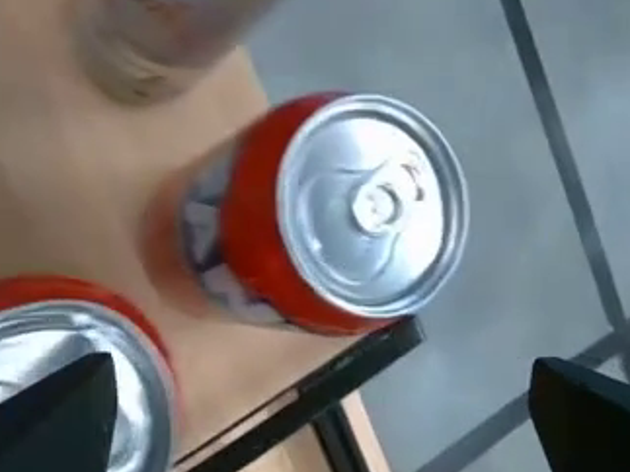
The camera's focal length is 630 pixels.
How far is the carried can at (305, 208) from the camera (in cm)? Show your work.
Actual size ≈ 5.7 cm
Opposite edges: (305, 98), (305, 330)
Size in pixels = 330 − 98 = 232 px
Depth = focal length × actual size / size in pixels = 630 × 5.7 / 232 = 15.5 cm
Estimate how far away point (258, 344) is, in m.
0.27
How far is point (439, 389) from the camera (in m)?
1.62
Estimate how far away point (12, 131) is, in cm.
23.2
